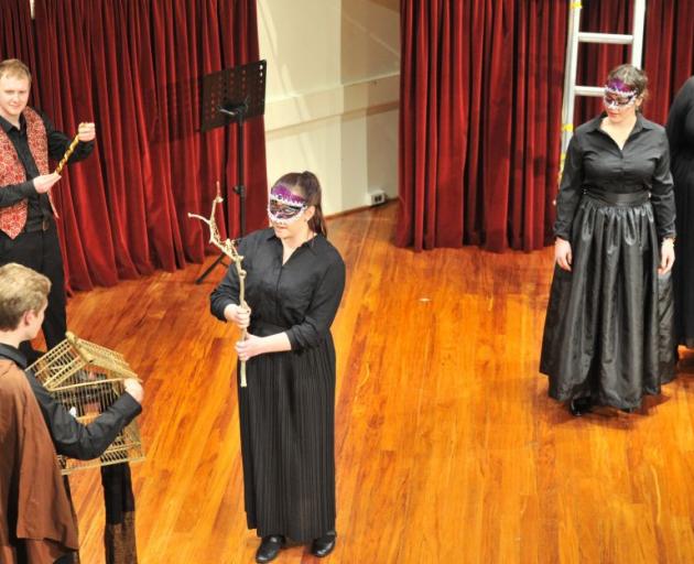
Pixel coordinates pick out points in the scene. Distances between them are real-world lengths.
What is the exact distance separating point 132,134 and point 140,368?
1548 mm

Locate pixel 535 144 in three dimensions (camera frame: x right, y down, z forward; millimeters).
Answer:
(1126, -818, 6668)

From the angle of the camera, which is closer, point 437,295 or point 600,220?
point 600,220

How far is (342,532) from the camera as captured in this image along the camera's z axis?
4.05 meters

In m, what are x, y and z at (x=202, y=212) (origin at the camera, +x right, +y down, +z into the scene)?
(-0.87, -0.42, 6.71)

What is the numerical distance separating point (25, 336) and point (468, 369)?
2.91m

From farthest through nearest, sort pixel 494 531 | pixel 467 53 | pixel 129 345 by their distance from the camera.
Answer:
pixel 467 53 > pixel 129 345 > pixel 494 531

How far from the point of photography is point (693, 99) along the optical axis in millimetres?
4848

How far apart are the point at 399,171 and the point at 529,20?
1.20 m

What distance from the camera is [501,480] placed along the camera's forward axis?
4.37m

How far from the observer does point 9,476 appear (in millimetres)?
2748

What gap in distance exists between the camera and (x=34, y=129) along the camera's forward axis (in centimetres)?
473

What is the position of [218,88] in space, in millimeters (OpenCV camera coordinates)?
(-697, -1050, 6074)

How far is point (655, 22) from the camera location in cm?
633

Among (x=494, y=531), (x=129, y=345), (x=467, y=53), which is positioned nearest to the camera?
(x=494, y=531)

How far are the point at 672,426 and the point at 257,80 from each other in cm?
296

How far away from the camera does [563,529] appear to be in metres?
4.04

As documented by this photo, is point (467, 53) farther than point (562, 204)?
Yes

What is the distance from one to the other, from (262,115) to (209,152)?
0.39 meters

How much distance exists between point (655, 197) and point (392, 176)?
11.3 ft

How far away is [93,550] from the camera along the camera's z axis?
3957 mm

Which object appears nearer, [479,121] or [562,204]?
[562,204]

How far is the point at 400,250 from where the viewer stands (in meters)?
6.95
